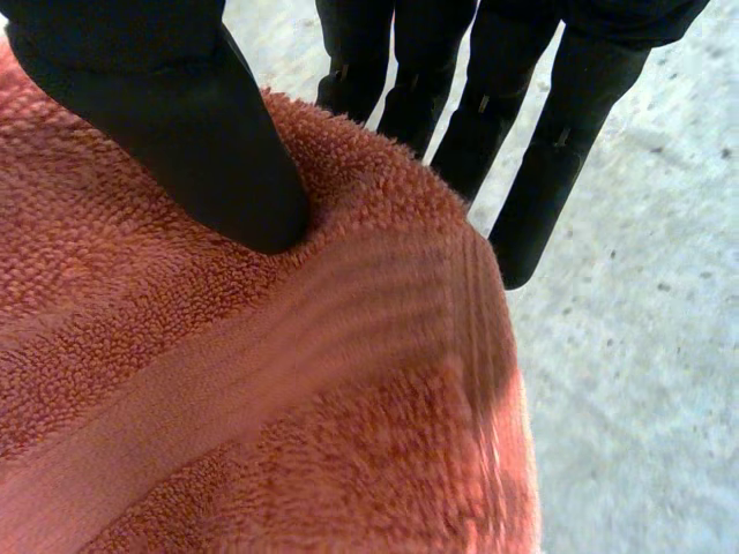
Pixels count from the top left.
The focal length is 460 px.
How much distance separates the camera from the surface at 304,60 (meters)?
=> 0.595 m
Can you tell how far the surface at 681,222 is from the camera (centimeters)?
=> 47.0 cm
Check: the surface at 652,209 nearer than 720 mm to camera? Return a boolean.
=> True
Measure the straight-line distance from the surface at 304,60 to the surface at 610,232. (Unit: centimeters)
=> 43.0 cm
